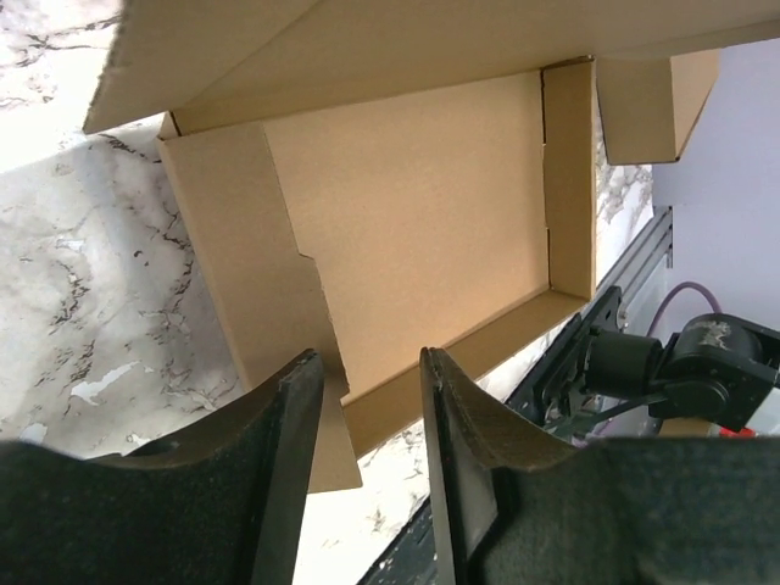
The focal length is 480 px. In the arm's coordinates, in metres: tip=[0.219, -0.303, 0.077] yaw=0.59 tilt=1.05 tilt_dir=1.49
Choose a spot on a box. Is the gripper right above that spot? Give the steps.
Box: pixel (380, 163)
Spot straight below the gripper: (253, 330)
Gap right in the image ≈ 0.053 m
Gap up in the image ≈ 0.070 m
Image right, in the arm's axes = (cos(yaw), sin(yaw)) = (cos(0.59), sin(0.59)) = (0.831, 0.556)
Image up, in the arm's axes = (-sin(yaw), cos(yaw)) = (-0.556, 0.831)
Move = gap right * image right + gap up * image up = 0.053 * (0.831, 0.556) + 0.070 * (-0.556, 0.831) = (0.005, 0.088) m
Target = tip + move = (0.219, -0.303) + (0.005, 0.088) = (0.224, -0.215) m
Distance to move = sqrt(0.005^2 + 0.088^2) = 0.088 m
Lined up (within 0.02 m)? 0.088 >= 0.02, so no
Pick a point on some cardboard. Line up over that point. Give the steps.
Cardboard: pixel (651, 98)
Spot straight below the gripper: (253, 330)
Gap right in the image ≈ 0.356 m
Gap up in the image ≈ 0.155 m
Image right, in the arm's axes = (cos(yaw), sin(yaw)) = (cos(0.59), sin(0.59)) = (0.831, 0.556)
Image up, in the arm's axes = (-sin(yaw), cos(yaw)) = (-0.556, 0.831)
Move = gap right * image right + gap up * image up = 0.356 * (0.831, 0.556) + 0.155 * (-0.556, 0.831) = (0.210, 0.327) m
Target = tip + move = (0.219, -0.303) + (0.210, 0.327) = (0.429, 0.024) m
Distance to move = sqrt(0.210^2 + 0.327^2) = 0.389 m
Already lined up (within 0.02 m)? 0.389 >= 0.02, so no
